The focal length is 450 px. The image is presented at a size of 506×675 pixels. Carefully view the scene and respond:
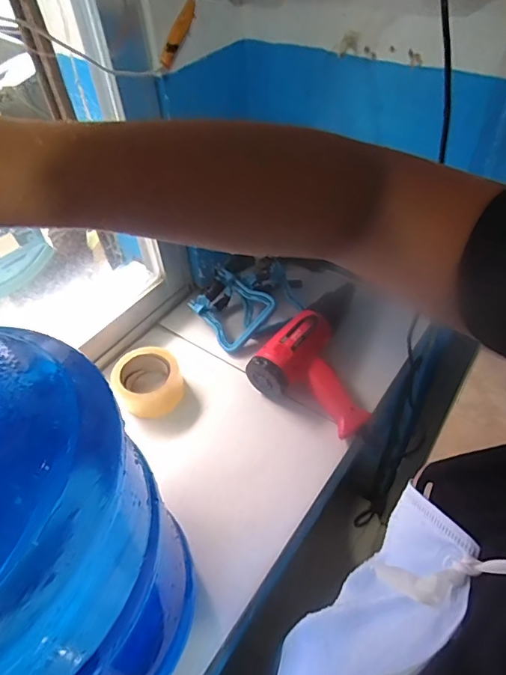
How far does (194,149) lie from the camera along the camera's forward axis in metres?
0.245

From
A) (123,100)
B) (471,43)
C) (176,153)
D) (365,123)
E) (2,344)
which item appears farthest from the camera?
(365,123)

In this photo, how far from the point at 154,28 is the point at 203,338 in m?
0.461

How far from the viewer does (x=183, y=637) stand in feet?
1.557

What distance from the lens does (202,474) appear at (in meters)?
0.645

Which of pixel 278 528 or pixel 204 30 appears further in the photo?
pixel 204 30

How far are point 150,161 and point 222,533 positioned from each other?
0.508 meters

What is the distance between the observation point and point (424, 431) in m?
0.870

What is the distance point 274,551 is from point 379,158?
50.6cm

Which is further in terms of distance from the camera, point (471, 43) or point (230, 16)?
point (230, 16)

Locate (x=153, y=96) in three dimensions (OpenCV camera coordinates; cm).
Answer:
(-13.7, -33.3, 62.1)

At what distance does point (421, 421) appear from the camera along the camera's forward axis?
0.872 m

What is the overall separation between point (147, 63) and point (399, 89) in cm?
35.4

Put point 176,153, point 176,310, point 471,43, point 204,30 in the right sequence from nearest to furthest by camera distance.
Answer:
point 176,153 → point 471,43 → point 204,30 → point 176,310

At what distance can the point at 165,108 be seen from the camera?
2.103ft

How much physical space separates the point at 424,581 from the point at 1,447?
23.8 centimetres

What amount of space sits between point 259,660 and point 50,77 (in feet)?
4.409

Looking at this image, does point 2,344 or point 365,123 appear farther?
point 365,123

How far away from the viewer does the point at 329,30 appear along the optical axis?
0.616 meters

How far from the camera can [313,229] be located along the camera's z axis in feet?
0.898

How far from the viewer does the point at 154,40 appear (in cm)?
59.3

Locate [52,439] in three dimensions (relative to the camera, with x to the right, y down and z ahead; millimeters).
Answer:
(-118, 60, 266)

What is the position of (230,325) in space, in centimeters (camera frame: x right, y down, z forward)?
(-4.4, -2.4, 85.7)
